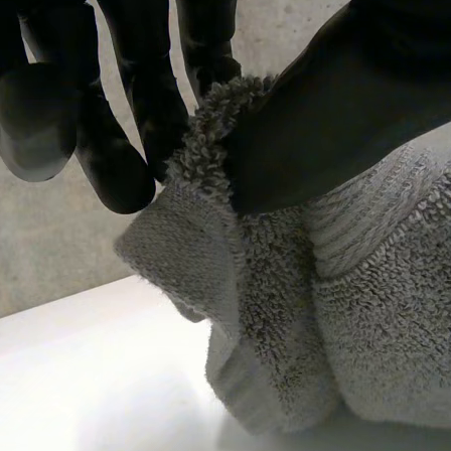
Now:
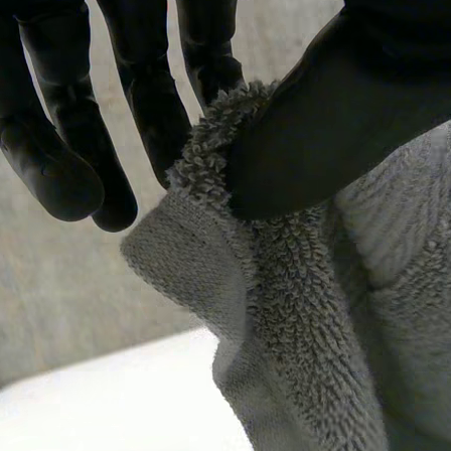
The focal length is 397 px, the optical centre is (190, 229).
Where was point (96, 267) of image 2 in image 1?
[57, 206]
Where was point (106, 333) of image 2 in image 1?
[71, 273]
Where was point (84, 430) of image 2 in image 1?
[48, 358]
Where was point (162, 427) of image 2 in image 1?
[125, 349]
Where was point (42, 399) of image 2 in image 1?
[8, 336]
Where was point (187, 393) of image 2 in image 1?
[151, 319]
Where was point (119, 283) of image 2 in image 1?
[82, 222]
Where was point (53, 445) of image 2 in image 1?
[18, 373]
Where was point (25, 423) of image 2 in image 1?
out of view
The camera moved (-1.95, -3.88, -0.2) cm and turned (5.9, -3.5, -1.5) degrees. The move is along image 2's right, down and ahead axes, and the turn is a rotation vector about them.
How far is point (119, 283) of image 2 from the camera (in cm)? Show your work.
Match in image 1: (82, 222)
Lens distortion: small
With the camera's turn undone = (82, 222) rotated by (-5.9, 3.5, 1.5) degrees = (107, 260)
Disparity in y = 260 - 283 = -23 px
Pixels from centre = 260 - 229 = 31 px
Depth = (focal length * move down - pixels from centre * move ahead) / disparity = (397 * (-3.88) - 31 * (-0.2)) / (-23) = (-1540.36 - (-6.2)) / (-23) = -1534.16 / (-23) = 66.7 cm
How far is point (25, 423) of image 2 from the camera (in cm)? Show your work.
Match in image 1: out of view, so can't triangulate
Estimated depth ≈ 50.8 cm
